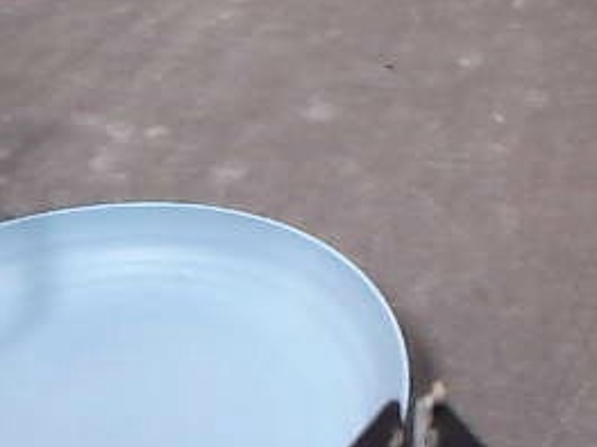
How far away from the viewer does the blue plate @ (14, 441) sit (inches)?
12.5in
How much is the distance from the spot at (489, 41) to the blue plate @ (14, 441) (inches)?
12.6in
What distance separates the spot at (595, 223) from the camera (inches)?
15.0in
